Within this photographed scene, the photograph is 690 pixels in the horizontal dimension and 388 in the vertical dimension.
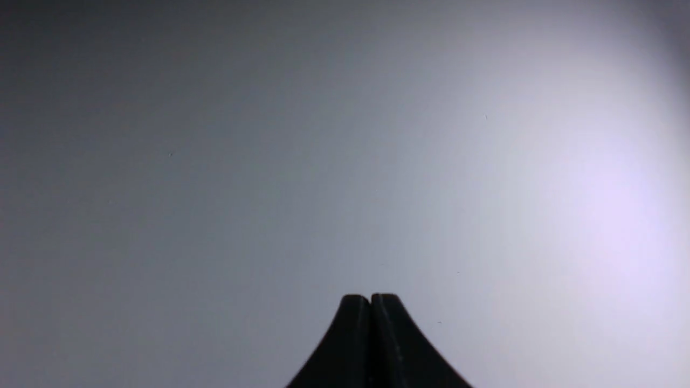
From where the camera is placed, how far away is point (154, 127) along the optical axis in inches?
29.35

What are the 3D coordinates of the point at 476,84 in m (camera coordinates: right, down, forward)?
(0.211, -0.206, 0.853)

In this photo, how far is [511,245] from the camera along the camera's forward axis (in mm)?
753

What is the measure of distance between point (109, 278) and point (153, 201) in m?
0.120

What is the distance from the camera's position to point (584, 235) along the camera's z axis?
30.42 inches

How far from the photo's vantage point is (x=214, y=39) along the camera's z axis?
817mm

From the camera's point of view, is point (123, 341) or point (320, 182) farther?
point (320, 182)

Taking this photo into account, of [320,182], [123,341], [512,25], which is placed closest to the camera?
[123,341]

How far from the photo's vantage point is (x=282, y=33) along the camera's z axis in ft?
2.755

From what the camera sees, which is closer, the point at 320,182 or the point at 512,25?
the point at 320,182

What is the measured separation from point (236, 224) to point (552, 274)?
479 mm

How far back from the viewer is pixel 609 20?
3.074ft

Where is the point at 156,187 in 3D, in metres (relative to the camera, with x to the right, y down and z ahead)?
(-0.287, -0.022, 0.710)

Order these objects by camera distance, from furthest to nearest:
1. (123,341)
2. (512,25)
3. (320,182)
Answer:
(512,25) > (320,182) > (123,341)

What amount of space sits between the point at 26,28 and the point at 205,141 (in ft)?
1.161

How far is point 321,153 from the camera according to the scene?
771 mm

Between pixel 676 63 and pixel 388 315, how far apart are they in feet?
3.414

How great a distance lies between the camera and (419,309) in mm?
700

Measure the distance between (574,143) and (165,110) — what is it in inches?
26.36

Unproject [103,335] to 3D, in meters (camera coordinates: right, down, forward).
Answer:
(-0.322, 0.170, 0.629)

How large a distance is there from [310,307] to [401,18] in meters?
0.542

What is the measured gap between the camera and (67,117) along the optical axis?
0.735m
